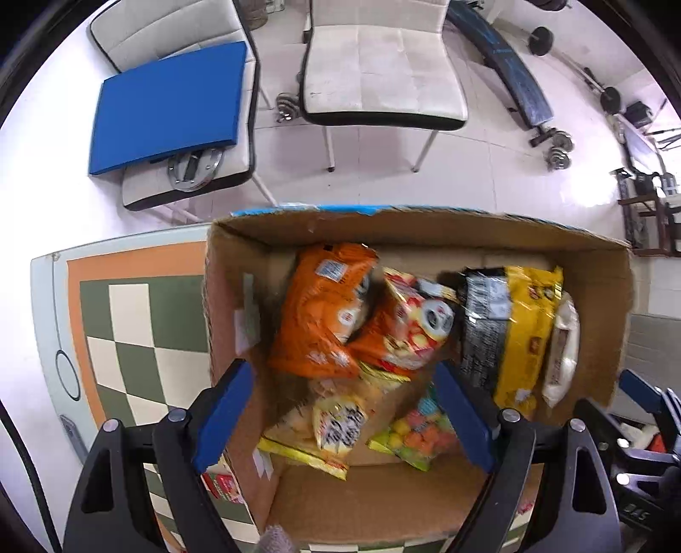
(1) Distance between the orange bag at [315, 311] and the table at [128, 332] please
(Unit: inches) Round it. Write numbers in words.
Solution: Ten inches
(2) Could you estimate how far the orange bag at [315, 311] is from the camera? (Unit: inches) Round it. Write numbers in words.
Solution: Seven inches
(3) what is the distance from camera to the table at [128, 332] minus the distance to the pale yellow bag at [336, 421]
(Unit: inches) Round it. Write numbers in words.
Solution: Two inches
